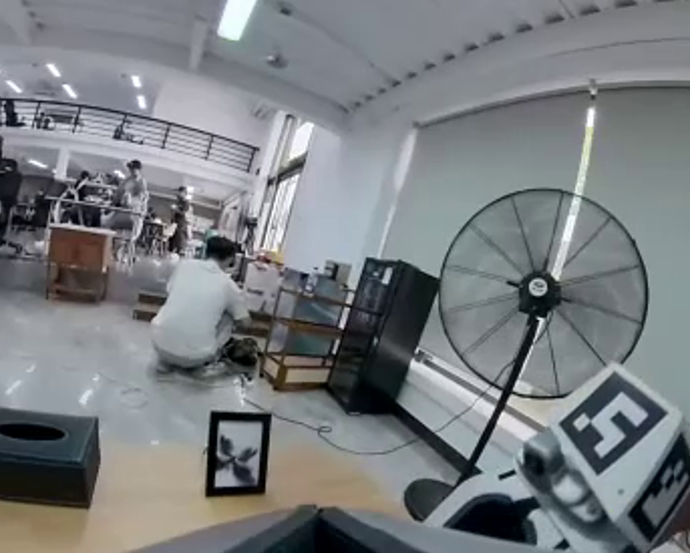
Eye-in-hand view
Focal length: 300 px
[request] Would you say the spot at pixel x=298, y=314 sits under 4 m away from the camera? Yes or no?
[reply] Yes
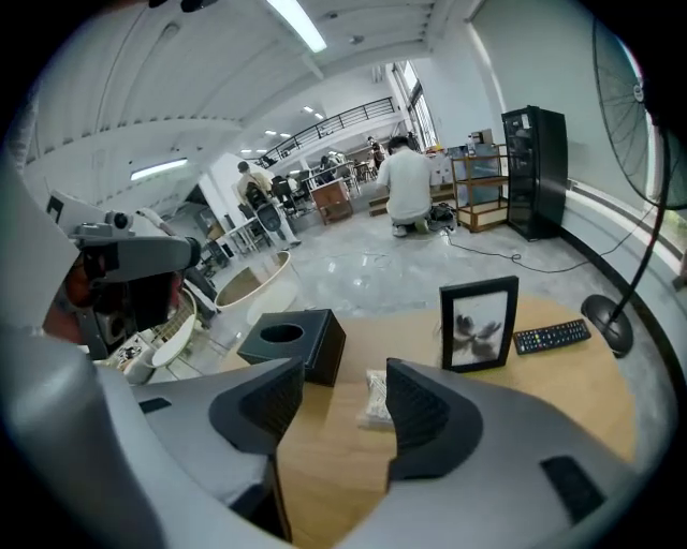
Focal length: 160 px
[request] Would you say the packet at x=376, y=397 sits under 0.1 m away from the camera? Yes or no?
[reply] No
